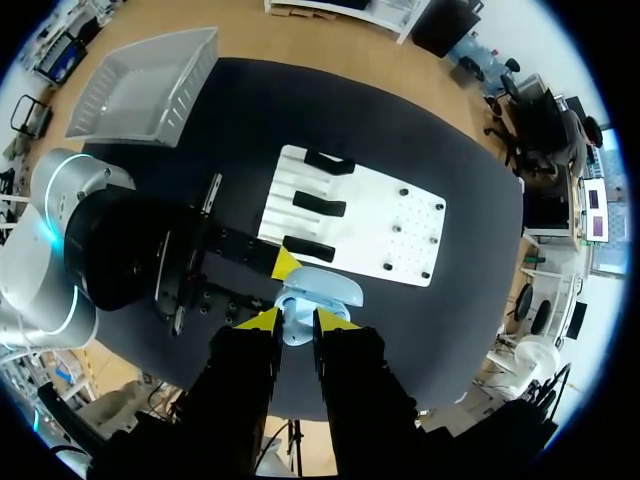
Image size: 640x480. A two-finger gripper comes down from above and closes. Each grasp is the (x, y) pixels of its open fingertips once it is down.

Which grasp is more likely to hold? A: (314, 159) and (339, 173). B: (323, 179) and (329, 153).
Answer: B

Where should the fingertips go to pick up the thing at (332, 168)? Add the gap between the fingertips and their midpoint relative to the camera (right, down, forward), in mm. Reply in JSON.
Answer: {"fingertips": [[323, 179], [329, 153]], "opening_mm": 41, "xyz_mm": [29, -96, 291]}

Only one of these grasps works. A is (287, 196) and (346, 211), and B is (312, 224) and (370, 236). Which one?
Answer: A

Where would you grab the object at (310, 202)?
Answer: [[313, 220], [320, 191]]

